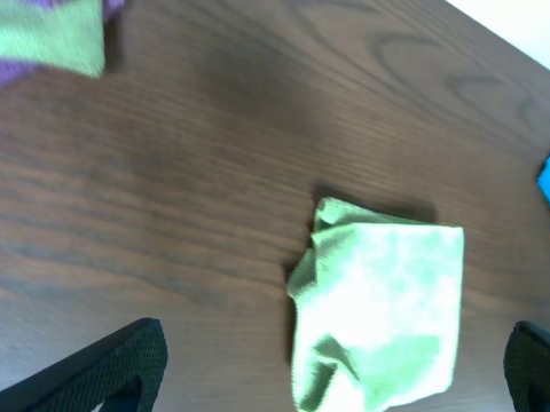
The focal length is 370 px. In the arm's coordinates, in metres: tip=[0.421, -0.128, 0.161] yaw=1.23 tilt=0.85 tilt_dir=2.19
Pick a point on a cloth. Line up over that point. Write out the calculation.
Cloth: at (376, 278)
Spot straight below the gripper: (181, 304)
Gap right in the picture ~ 0.126 m
Gap up in the picture ~ 0.018 m
Picture right, in the arm's axes = (cos(yaw), sin(yaw)) = (cos(1.23), sin(1.23)) = (0.334, 0.942)
Picture up, in the arm's axes = (-sin(yaw), cos(yaw)) = (-0.942, 0.334)
Move = gap right * picture right + gap up * picture up = 0.126 * (0.334, 0.942) + 0.018 * (-0.942, 0.334) = (0.025, 0.125) m
Goal = tip + move = (0.421, -0.128) + (0.025, 0.125) = (0.446, -0.003) m
Distance to move = sqrt(0.025**2 + 0.125**2) = 0.127 m
Already lined up (within 0.02 m)? 0.127 >= 0.02, so no
